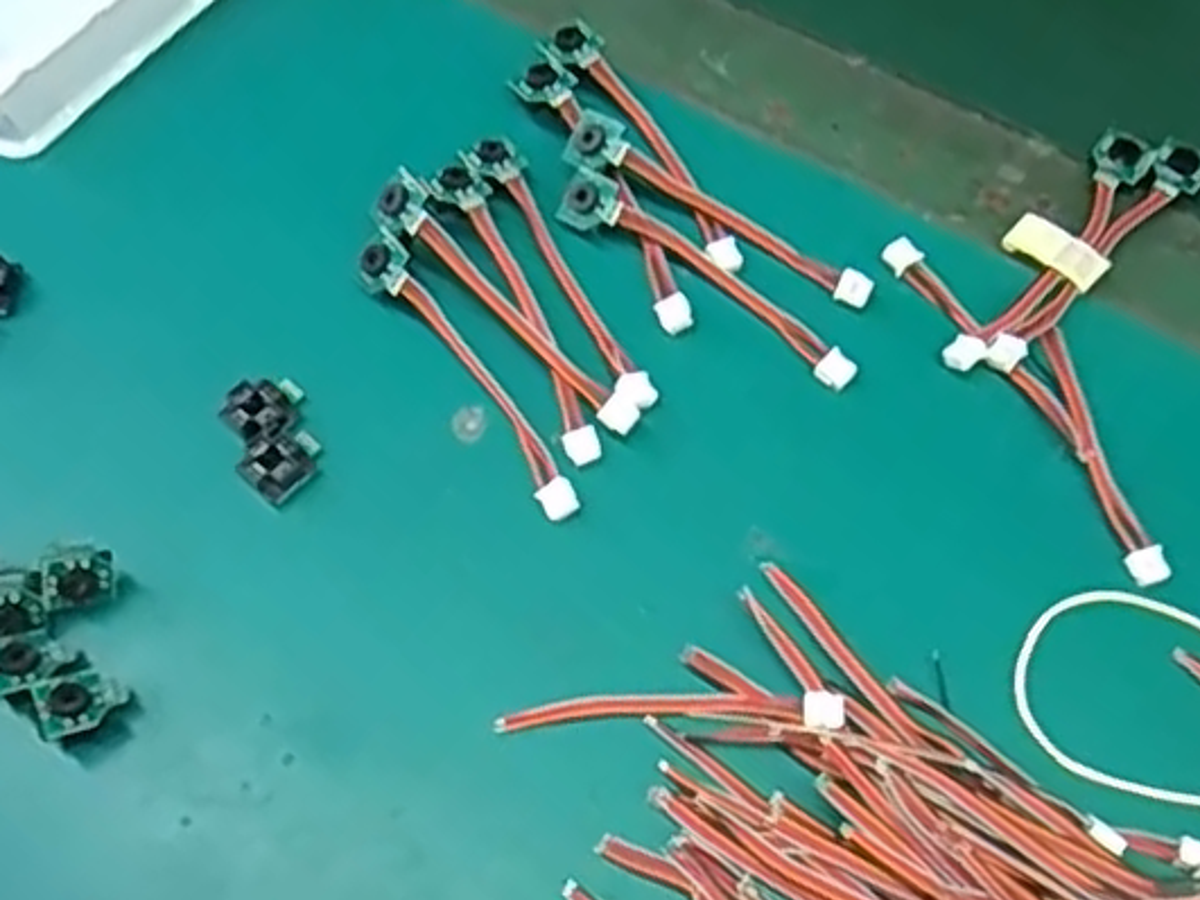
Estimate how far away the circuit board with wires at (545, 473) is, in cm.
31.2
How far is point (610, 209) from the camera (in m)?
0.32
